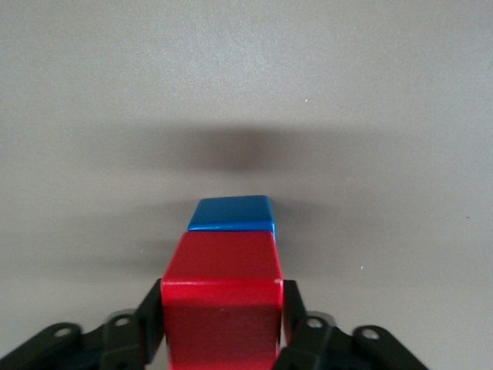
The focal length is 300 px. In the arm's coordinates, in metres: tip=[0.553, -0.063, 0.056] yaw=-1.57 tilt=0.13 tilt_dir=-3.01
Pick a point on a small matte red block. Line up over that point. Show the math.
Small matte red block: pixel (221, 288)
Where the gripper would land: (228, 294)
Error right in the picture ≈ -0.001 m
Error up in the picture ≈ 0.027 m
Picture right, in the arm's axes = (cos(yaw), sin(yaw)) = (cos(-1.57), sin(-1.57)) = (0.001, -1.000)
Picture up, in the arm's axes = (-sin(yaw), cos(yaw)) = (1.000, 0.001)
Move = error right * picture right + error up * picture up = -0.001 * (0.001, -1.000) + 0.027 * (1.000, 0.001) = (0.027, 0.001) m
New position = tip + move = (0.553, -0.063) + (0.027, 0.001) = (0.580, -0.062) m
Length of the move = sqrt(0.027^2 + 0.001^2) = 0.027 m
Lined up already (within 0.02 m)? 0.027 >= 0.02, so no
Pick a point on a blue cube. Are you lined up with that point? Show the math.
Blue cube: pixel (232, 213)
Where the gripper would land: (228, 294)
Error right in the picture ≈ 0.001 m
Error up in the picture ≈ 0.036 m
Picture right, in the arm's axes = (cos(yaw), sin(yaw)) = (cos(-1.57), sin(-1.57)) = (0.001, -1.000)
Picture up, in the arm's axes = (-sin(yaw), cos(yaw)) = (1.000, 0.001)
Move = error right * picture right + error up * picture up = 0.001 * (0.001, -1.000) + 0.036 * (1.000, 0.001) = (0.036, -0.001) m
New position = tip + move = (0.553, -0.063) + (0.036, -0.001) = (0.589, -0.064) m
Length of the move = sqrt(0.036^2 + (-0.001)^2) = 0.036 m
Lined up (within 0.02 m)? 0.036 >= 0.02, so no
